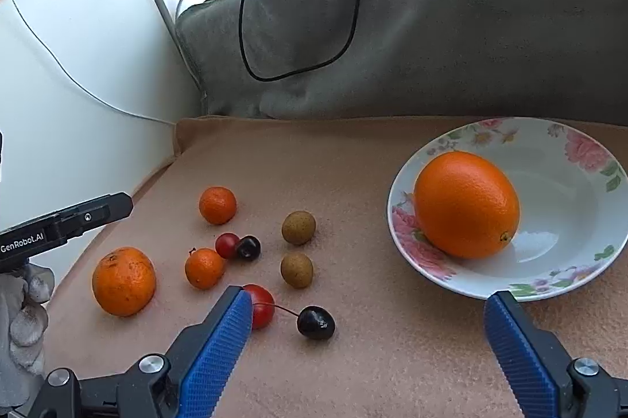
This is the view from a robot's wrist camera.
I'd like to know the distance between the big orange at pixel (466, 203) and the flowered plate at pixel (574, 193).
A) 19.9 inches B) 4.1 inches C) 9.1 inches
B

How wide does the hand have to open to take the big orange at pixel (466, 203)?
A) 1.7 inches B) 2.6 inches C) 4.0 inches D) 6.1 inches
B

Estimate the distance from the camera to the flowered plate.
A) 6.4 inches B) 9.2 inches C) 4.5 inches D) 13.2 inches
B

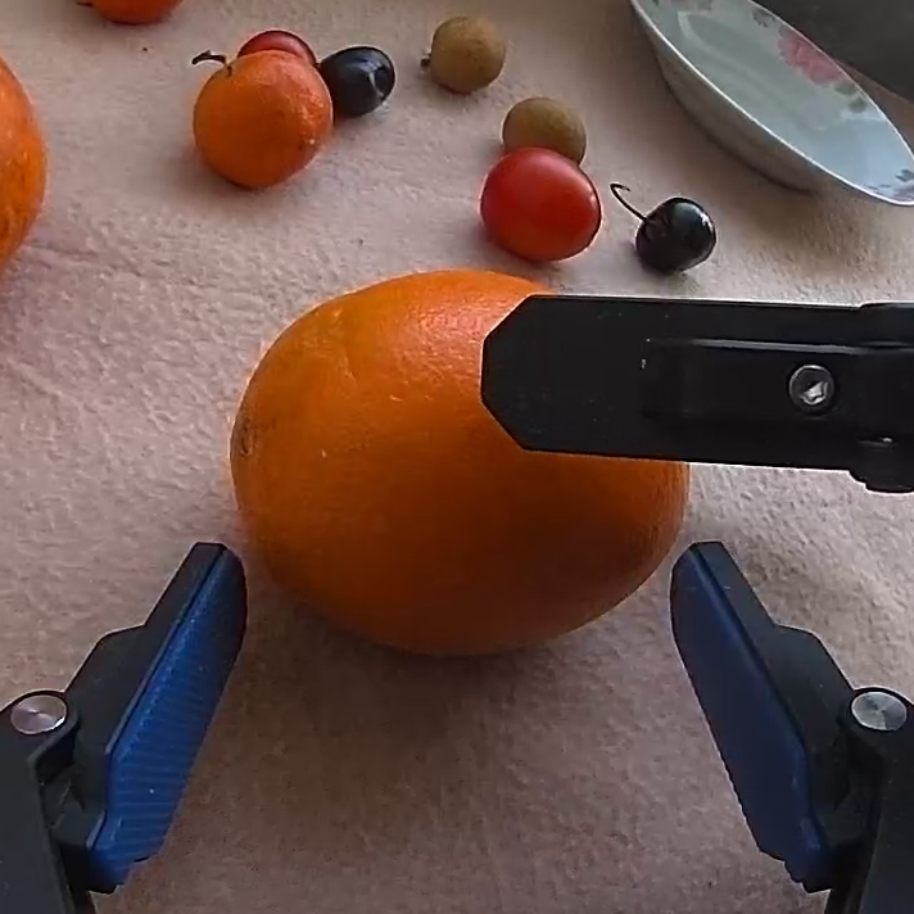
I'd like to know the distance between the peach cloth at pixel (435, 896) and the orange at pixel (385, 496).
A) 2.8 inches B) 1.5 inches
A

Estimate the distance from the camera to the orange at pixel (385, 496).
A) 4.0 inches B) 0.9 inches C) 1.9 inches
A

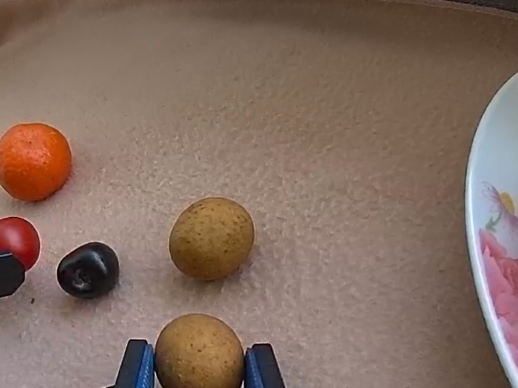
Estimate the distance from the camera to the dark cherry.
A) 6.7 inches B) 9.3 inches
A

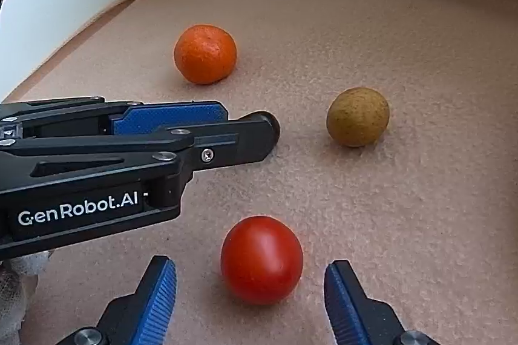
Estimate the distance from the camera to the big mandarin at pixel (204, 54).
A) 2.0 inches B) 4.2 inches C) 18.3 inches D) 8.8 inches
D

